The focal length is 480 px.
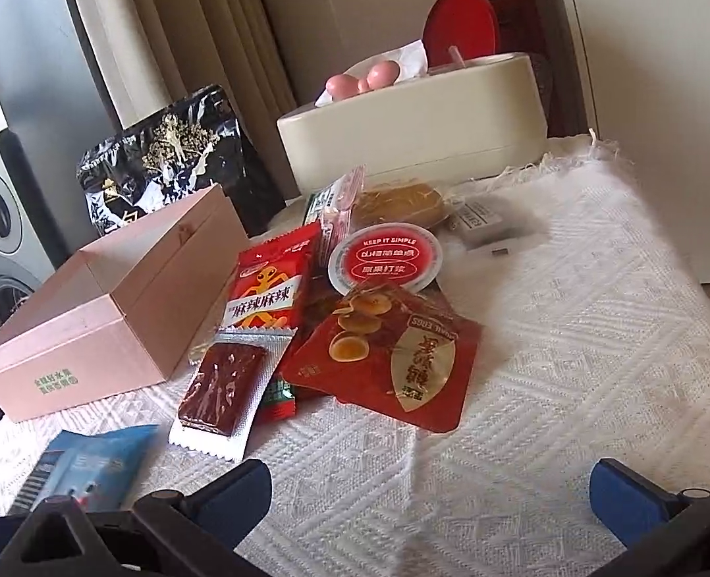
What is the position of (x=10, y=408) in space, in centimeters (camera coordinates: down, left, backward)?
(8.9, 29.8, -33.5)

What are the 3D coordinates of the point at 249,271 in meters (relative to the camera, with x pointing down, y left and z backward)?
(-0.012, 0.067, -0.310)

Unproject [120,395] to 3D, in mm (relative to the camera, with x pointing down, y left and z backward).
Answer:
(67, 162, -304)

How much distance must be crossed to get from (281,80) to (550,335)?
2.391 feet

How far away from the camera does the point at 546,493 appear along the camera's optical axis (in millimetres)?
140

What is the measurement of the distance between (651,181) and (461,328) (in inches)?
35.15

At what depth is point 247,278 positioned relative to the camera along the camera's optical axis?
0.990ft

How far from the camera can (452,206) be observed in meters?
0.329

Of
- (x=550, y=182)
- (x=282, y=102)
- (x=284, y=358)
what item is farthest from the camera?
(x=282, y=102)

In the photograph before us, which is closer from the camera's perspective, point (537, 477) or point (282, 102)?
point (537, 477)

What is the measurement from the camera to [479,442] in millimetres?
170

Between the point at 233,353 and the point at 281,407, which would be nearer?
the point at 281,407

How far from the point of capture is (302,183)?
0.469 metres

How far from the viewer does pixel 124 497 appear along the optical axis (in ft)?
0.690

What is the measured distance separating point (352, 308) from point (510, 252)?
0.375 ft

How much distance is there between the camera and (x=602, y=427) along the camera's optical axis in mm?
153

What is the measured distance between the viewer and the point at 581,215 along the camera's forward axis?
0.971 ft

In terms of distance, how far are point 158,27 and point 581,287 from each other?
23.51 inches

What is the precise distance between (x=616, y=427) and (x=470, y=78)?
0.314 meters

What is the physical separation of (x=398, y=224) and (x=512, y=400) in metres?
0.132

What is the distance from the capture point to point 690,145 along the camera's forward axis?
0.797 meters

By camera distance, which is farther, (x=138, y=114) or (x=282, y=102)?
(x=282, y=102)

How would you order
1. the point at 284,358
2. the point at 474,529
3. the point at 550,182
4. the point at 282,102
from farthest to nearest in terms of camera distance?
the point at 282,102
the point at 550,182
the point at 284,358
the point at 474,529
